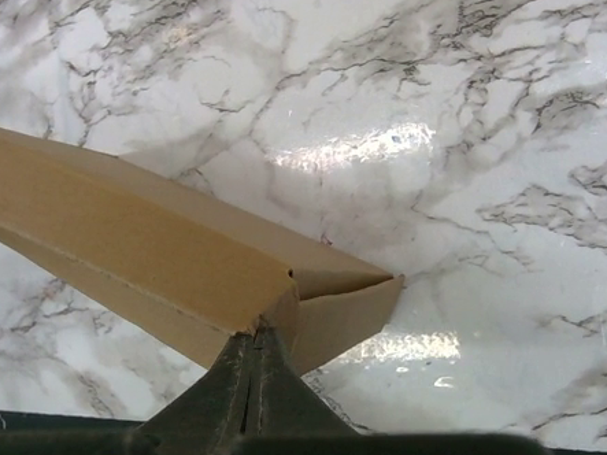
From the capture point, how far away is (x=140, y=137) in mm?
338

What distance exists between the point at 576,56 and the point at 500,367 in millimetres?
143

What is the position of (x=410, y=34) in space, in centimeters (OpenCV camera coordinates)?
(5.1, -9.2, 26.8)

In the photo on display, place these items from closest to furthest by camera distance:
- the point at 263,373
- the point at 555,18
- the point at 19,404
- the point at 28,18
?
1. the point at 263,373
2. the point at 555,18
3. the point at 28,18
4. the point at 19,404

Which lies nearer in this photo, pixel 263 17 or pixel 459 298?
pixel 459 298

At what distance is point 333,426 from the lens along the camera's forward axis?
7.9cm

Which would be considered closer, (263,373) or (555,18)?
(263,373)

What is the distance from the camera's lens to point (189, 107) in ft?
1.054

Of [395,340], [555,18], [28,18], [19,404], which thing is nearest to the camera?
[555,18]

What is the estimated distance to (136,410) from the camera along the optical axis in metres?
0.355

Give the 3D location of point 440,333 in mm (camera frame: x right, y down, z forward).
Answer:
(68, 53, 269)

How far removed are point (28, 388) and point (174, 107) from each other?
250 millimetres

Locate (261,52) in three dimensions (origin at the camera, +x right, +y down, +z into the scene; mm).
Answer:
(-23, -95, 301)

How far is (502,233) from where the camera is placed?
25.6cm

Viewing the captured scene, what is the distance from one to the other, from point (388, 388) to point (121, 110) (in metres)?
0.235

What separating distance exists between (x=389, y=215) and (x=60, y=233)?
158 mm

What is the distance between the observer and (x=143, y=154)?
0.338 metres

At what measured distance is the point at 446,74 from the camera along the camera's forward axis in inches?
10.33

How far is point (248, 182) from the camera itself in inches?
12.14

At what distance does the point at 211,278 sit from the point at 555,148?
16.9 centimetres

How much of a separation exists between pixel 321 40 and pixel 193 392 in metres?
0.231

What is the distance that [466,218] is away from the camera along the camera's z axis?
0.859 ft
